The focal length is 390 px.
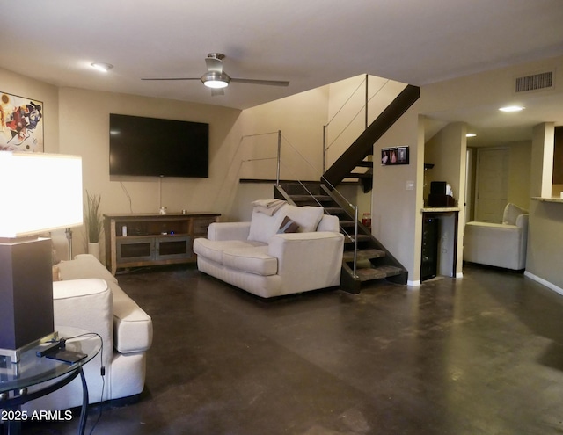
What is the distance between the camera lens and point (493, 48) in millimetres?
3428

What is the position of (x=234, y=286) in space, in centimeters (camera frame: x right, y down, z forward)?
(-55, 81, 452)

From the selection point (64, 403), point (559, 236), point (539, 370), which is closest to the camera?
point (64, 403)

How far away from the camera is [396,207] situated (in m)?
5.00

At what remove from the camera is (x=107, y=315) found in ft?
6.27

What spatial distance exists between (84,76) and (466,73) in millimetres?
4344

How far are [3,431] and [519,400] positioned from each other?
255 centimetres

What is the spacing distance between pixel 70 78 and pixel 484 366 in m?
5.16

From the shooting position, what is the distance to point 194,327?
10.6ft

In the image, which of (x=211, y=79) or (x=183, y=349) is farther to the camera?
(x=211, y=79)

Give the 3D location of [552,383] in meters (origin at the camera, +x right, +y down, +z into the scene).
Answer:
(1.64, 1.01, 2.36)

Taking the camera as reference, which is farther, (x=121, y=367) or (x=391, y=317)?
(x=391, y=317)

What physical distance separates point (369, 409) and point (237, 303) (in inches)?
81.9

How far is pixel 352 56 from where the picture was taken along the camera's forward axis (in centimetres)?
370

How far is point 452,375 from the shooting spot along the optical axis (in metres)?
2.44

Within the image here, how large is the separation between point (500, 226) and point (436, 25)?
377 centimetres

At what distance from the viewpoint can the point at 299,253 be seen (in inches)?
161

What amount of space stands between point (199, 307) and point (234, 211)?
2.94 metres

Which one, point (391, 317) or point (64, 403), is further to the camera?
point (391, 317)

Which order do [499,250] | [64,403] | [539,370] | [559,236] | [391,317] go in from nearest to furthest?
[64,403] < [539,370] < [391,317] < [559,236] < [499,250]

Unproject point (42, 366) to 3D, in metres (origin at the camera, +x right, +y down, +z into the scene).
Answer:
(-0.81, 0.50, 1.31)

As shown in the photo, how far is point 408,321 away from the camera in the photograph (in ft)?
11.4

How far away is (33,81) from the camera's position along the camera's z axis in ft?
15.4
